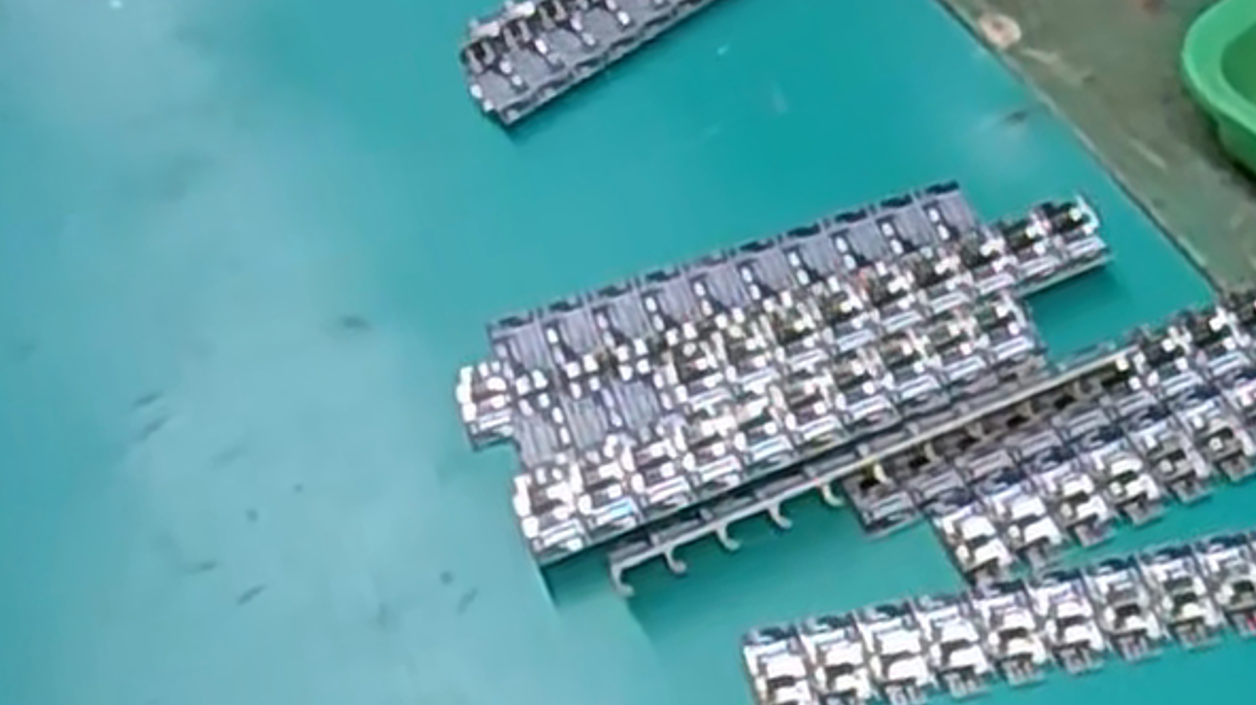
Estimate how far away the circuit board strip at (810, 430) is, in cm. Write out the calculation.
Edge pixels: (519, 528), (1030, 325)
Real span ≈ 11.1 cm
Span in the image = sqrt((1030 - 519)^2 + (528 - 325)^2) = 550 px
Focal length ≈ 1640 px
Distance from the camera = focal length * real span / span in the image = 1640 * 11.1 / 550 = 33.1 cm
